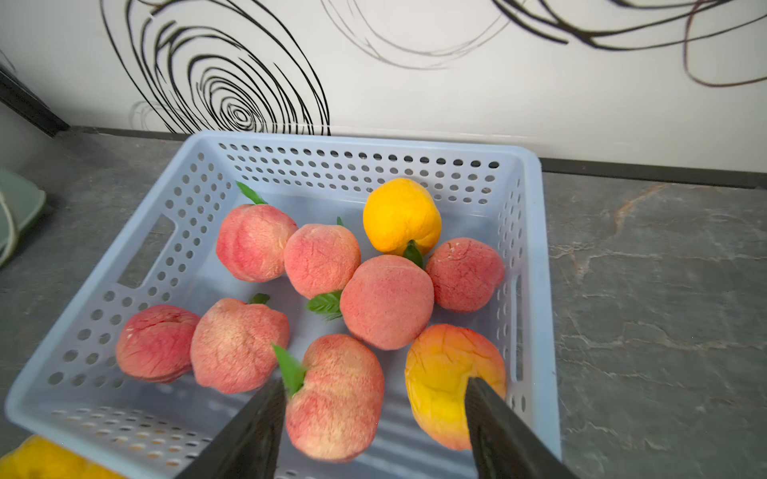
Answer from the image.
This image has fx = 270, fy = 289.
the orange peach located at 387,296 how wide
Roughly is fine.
Best guess: 6 centimeters.
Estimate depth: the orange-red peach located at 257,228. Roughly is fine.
Estimated at 24 centimeters.
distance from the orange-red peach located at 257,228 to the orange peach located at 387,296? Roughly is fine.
13 centimeters or so.
